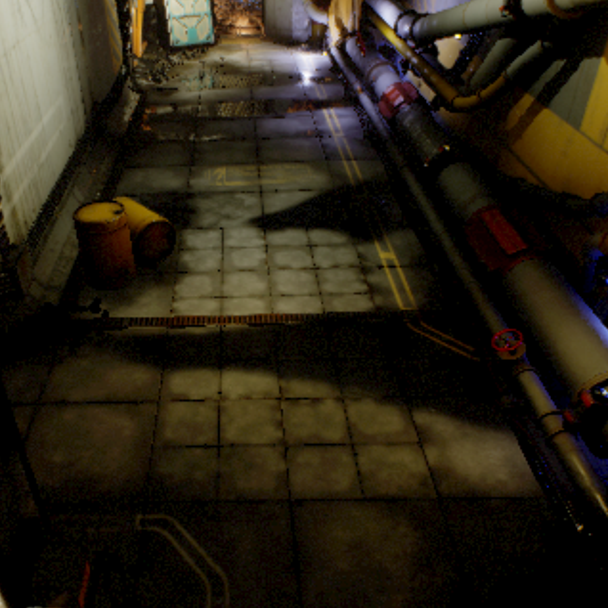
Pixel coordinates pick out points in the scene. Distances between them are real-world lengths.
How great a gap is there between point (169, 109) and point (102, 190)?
17.4ft

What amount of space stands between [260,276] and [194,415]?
10.5 feet

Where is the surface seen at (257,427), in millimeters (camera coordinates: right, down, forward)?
(-578, 1441, 7078)

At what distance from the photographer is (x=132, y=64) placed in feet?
60.9

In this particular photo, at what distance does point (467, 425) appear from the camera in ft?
24.0

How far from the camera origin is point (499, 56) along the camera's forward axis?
10.5 metres

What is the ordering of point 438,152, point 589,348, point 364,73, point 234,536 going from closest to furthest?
point 234,536 → point 589,348 → point 438,152 → point 364,73

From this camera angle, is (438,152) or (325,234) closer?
(325,234)

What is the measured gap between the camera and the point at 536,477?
6693mm

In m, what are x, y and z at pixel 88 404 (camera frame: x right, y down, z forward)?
(-2.67, 1.24, 7.21)

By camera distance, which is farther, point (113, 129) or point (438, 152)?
point (113, 129)

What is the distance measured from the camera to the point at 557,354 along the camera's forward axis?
764 cm

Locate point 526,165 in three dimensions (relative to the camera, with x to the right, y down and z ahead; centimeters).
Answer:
(371, -236, 1122)

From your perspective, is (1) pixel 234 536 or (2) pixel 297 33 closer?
(1) pixel 234 536

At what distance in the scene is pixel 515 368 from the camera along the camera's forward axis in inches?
307

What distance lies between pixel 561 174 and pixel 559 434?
482 centimetres

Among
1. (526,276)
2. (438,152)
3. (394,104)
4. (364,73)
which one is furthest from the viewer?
(364,73)

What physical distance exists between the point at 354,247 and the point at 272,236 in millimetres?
1448

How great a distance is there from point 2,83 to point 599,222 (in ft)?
27.7

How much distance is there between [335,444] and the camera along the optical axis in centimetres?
694

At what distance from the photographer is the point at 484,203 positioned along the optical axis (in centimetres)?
1035

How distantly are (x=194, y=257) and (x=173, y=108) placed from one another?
8.23 meters

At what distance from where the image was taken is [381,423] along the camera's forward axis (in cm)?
725
